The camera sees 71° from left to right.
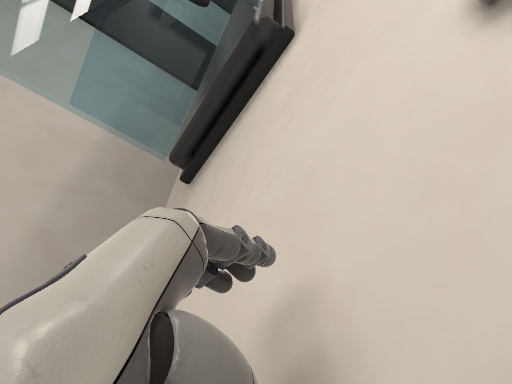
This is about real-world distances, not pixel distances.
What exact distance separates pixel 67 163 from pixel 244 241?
1.854m

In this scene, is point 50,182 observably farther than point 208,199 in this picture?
Yes

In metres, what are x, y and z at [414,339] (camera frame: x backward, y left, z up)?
(-0.178, -0.079, -0.073)

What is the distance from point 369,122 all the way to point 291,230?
0.123 meters

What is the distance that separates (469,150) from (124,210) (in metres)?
1.770

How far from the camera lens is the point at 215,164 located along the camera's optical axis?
2.742 feet

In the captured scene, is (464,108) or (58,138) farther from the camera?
(58,138)

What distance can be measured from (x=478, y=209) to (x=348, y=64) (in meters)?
0.290

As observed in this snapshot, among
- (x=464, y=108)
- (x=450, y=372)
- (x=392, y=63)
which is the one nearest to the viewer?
(x=450, y=372)

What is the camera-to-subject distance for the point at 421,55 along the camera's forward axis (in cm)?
29.6

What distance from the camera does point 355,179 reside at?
0.293m

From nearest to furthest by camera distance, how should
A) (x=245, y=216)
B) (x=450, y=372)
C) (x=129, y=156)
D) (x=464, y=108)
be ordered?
(x=450, y=372), (x=464, y=108), (x=245, y=216), (x=129, y=156)

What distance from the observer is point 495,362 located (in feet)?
0.469

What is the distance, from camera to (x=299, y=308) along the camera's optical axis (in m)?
0.275

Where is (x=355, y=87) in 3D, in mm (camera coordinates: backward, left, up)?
(-377, -105, 110)

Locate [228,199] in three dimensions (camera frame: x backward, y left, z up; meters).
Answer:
(-0.596, 0.046, -0.012)

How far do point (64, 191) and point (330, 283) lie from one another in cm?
169.5

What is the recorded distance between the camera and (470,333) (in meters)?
0.156

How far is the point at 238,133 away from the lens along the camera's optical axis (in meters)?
0.778

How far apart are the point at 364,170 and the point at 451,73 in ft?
0.297

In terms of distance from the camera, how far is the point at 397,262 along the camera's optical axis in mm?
212

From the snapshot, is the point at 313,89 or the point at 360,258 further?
the point at 313,89

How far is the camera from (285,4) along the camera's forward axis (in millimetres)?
887
